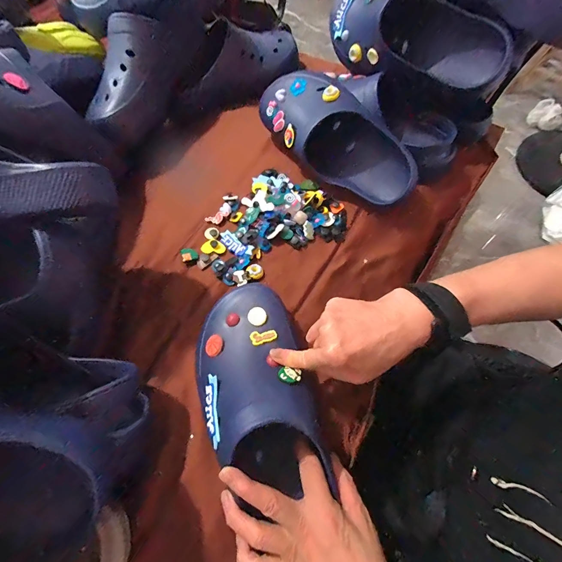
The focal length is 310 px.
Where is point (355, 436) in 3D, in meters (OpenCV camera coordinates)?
(0.083, 0.173, 0.346)

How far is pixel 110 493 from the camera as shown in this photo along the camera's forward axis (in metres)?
0.311

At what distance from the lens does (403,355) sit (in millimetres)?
278

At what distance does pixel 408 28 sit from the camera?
441mm

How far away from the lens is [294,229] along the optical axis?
0.462m

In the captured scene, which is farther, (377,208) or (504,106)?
(504,106)

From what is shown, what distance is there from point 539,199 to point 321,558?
1.477 m

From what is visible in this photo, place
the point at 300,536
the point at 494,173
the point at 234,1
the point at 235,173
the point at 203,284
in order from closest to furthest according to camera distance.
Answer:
1. the point at 300,536
2. the point at 203,284
3. the point at 235,173
4. the point at 234,1
5. the point at 494,173

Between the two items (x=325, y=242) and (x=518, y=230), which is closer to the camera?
(x=325, y=242)

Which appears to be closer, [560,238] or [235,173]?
[235,173]

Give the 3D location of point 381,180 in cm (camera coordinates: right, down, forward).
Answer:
(14.9, -14.9, 46.2)

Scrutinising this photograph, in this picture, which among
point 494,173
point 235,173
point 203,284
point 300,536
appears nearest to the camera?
point 300,536

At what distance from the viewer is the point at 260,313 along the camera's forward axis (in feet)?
1.137

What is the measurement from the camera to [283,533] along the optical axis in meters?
0.263

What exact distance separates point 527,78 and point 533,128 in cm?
22.2

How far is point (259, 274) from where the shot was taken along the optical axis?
430mm

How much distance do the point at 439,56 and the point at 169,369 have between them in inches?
22.32

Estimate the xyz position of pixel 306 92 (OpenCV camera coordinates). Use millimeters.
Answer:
(39, -286, 473)

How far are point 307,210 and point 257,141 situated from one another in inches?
9.50

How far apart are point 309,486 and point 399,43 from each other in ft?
1.904

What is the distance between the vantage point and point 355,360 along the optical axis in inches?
10.70

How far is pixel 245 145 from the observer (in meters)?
0.603

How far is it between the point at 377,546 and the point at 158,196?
536 mm
